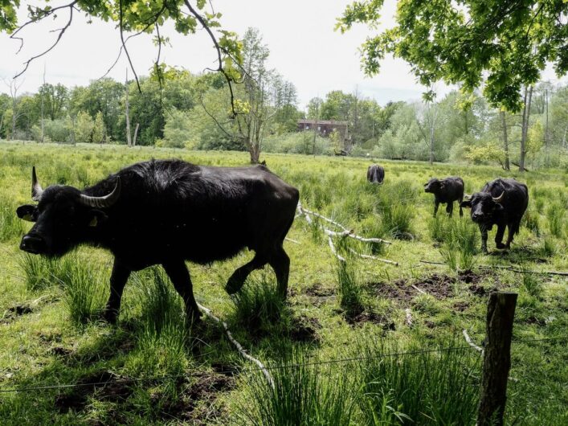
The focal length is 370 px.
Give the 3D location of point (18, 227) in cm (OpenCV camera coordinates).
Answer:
(-471, 26, 666)

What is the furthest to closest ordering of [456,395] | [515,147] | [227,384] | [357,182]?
1. [515,147]
2. [357,182]
3. [227,384]
4. [456,395]

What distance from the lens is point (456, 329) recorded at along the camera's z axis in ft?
14.0

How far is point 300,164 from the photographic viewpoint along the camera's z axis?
26062mm

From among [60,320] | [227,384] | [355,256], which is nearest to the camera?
[227,384]

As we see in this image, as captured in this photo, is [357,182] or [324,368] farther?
[357,182]

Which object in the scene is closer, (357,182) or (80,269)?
(80,269)

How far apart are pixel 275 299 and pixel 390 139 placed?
65.8 metres

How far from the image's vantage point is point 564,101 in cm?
6175

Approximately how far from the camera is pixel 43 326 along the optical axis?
4.05 meters

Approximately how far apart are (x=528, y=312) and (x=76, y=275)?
5.55 m

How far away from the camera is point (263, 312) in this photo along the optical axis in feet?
13.9

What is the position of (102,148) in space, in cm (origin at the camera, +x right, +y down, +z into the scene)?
(-1865, -664, 3847)

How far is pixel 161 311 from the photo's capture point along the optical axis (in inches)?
157

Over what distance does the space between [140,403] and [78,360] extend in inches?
40.8

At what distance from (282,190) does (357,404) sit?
2.90 m

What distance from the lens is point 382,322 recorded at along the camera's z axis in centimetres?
448

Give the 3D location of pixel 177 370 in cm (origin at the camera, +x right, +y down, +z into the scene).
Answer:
(-95, 140, 333)

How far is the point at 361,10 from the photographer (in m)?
9.30

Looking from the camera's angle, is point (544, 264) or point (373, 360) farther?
point (544, 264)

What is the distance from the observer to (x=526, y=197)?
27.0 feet

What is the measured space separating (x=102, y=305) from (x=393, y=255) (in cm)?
491

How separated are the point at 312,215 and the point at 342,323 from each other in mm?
4791
